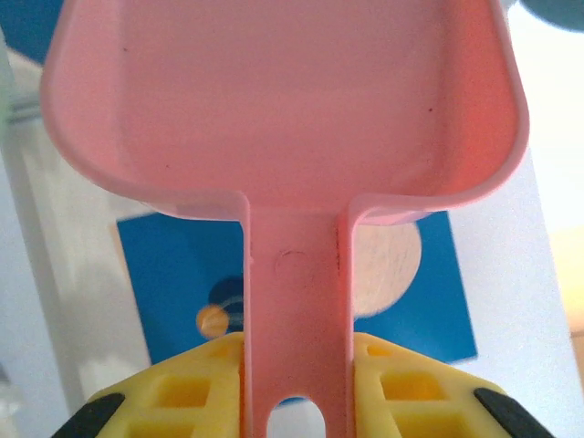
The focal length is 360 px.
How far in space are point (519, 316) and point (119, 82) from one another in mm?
793

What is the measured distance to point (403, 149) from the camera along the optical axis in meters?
0.133

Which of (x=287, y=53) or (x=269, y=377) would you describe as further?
(x=287, y=53)

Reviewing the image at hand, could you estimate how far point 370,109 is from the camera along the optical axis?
0.138 metres

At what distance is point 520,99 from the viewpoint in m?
0.101

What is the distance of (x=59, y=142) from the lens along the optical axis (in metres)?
0.091

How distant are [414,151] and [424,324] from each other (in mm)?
638

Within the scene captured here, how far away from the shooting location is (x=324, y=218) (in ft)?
0.282

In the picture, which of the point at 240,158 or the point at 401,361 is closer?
the point at 401,361

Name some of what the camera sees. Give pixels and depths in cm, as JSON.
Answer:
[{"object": "dustpan", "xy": [283, 100], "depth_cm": 14.1}]

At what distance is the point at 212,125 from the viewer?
138 mm

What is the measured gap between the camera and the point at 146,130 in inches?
5.32

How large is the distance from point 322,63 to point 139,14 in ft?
0.245

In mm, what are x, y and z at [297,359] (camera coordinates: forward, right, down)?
(79, 1, 31)

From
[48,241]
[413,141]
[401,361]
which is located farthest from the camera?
[48,241]

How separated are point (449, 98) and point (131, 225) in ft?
2.156

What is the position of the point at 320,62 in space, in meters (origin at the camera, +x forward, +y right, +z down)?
(0.144, 0.011, -0.063)

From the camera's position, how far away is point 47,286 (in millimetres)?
634
